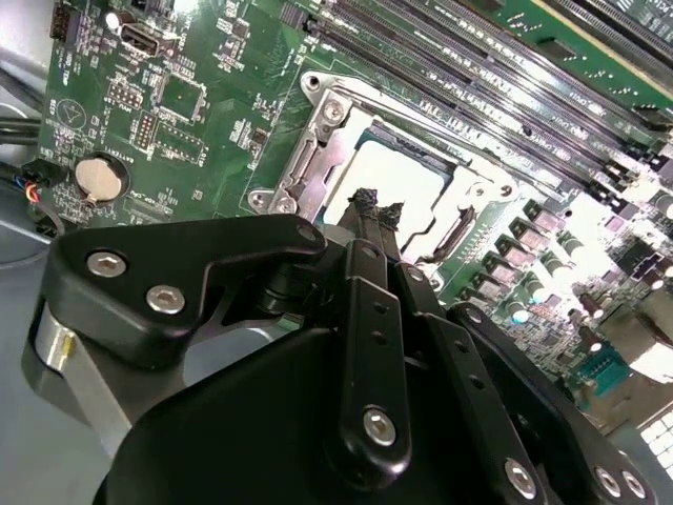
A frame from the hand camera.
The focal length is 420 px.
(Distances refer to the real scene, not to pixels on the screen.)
- est. distance the point at (x=53, y=218) to the point at (x=269, y=417): 16.8 cm.
- farther item, the point at (x=269, y=417) vs the point at (x=504, y=87): The point at (x=504, y=87).
- point-to-point distance the point at (x=463, y=394)–the point at (x=382, y=33): 12.9 cm.
- the point at (x=294, y=148) camera range: 17.4 cm.
